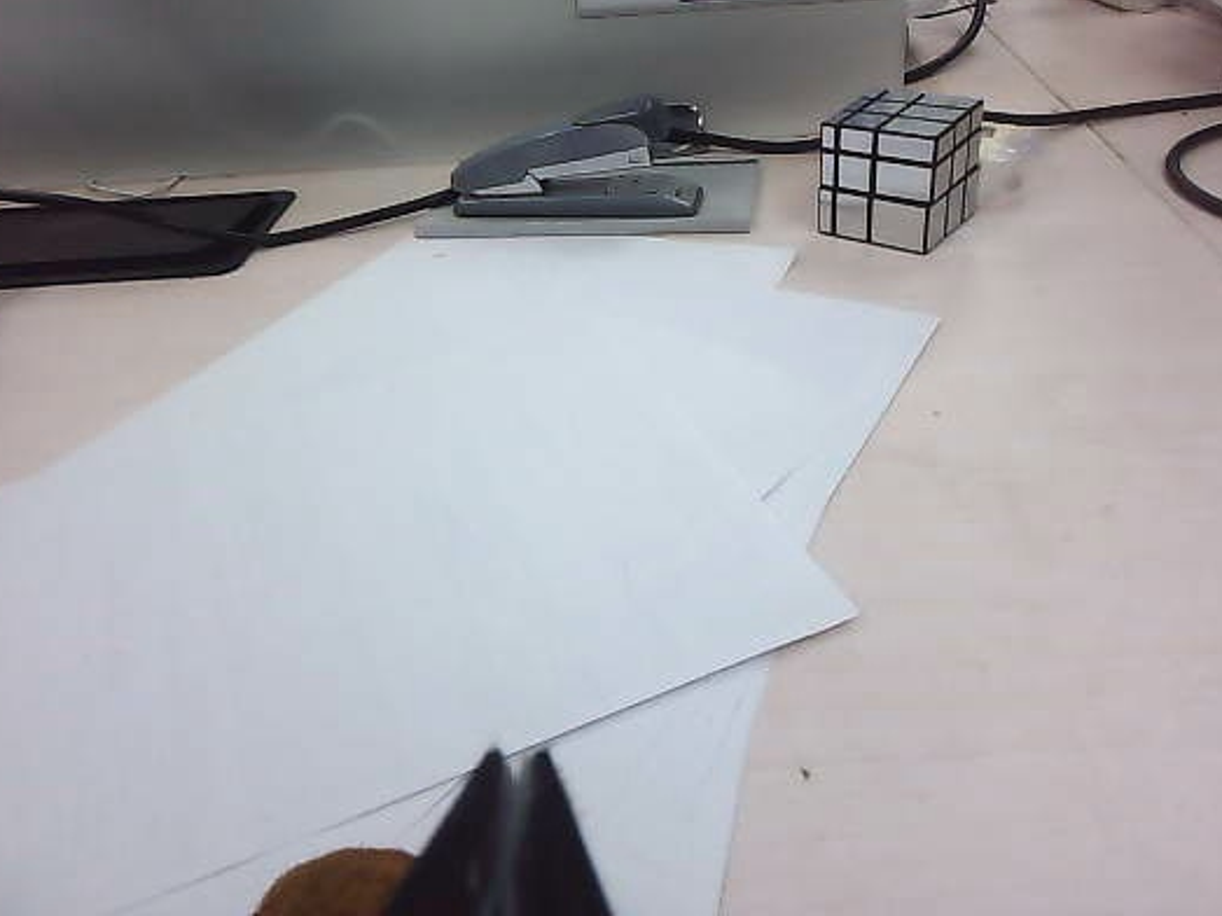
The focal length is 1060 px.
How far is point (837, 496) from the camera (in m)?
0.354
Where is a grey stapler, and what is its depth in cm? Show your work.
Position in the image: (592, 169)
Opposite edges: (456, 170), (655, 170)
Span in pixels = 655 - 456 = 199 px
Actual span ~ 10.8 cm
Depth = focal length * actual span / span in pixels = 1060 * 10.8 / 199 = 57.5 cm
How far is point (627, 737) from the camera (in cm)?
27.8
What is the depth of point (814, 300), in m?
0.472
